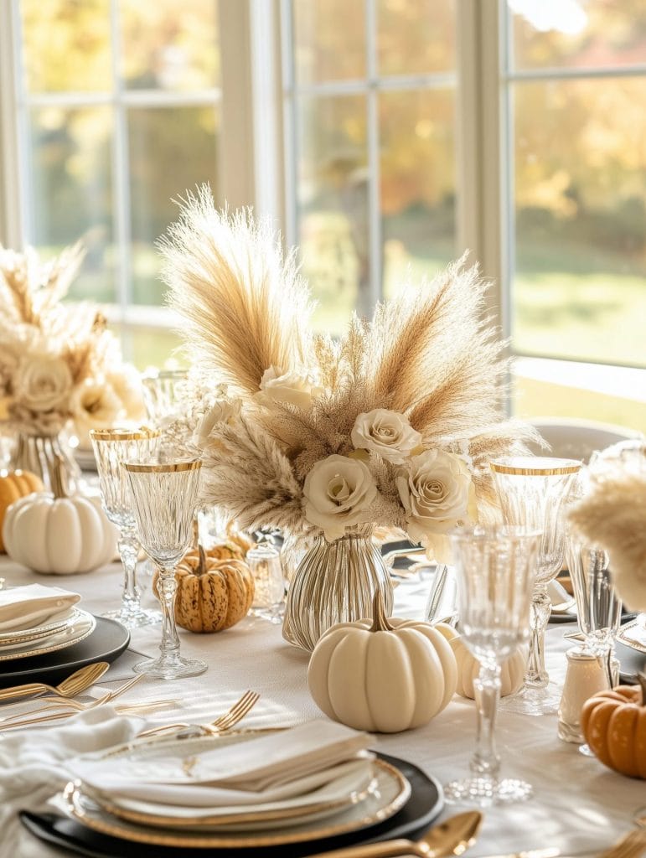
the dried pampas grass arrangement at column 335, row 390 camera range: 1.8 m.
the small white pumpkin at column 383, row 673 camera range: 1.6 m.
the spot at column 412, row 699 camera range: 1.6 m.
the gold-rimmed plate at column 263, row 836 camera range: 1.4 m.
